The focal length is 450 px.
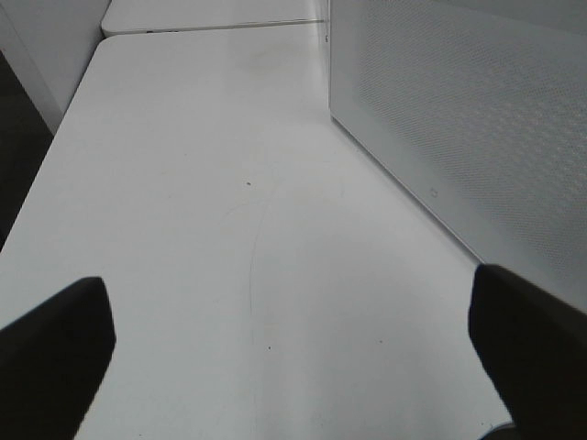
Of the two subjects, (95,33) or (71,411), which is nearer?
(71,411)

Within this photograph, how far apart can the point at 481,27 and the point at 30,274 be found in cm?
43.7

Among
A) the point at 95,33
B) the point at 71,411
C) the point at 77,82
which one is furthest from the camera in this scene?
the point at 95,33

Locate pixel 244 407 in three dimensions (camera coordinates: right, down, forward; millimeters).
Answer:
(-36, 157, 345)

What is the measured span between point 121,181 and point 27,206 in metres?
0.10

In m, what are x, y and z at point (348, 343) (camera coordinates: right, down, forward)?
(0.047, 0.117, 0.372)

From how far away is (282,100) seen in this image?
588 mm

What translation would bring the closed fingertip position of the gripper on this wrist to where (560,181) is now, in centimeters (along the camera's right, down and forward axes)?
(17.2, -4.3, 17.1)

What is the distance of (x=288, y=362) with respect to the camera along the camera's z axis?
36.5 cm

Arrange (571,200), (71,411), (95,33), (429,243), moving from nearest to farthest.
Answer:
1. (71,411)
2. (571,200)
3. (429,243)
4. (95,33)

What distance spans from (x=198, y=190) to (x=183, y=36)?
33.1 cm

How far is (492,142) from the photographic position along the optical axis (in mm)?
331

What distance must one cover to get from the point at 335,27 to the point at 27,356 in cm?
43.5

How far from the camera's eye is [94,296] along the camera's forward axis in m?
0.11

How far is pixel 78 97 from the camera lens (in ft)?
2.02

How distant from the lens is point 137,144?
54.9 centimetres

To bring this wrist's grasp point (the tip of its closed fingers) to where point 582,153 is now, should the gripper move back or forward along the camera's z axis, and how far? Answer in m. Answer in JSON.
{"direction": "forward", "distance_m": 0.149}

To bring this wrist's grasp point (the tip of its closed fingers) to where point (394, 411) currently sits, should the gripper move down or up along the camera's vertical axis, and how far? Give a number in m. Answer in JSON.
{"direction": "down", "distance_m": 0.124}

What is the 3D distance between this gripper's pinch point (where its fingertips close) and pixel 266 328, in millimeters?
276

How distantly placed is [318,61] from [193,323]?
16.09 inches

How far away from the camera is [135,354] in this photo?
377 millimetres

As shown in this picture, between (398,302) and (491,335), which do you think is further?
(398,302)

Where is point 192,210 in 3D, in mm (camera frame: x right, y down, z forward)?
(-104, 11, 475)

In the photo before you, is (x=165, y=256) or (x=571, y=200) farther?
(x=165, y=256)

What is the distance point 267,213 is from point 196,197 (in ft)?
0.27

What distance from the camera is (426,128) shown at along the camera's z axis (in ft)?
1.29

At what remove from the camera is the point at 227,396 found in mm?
350
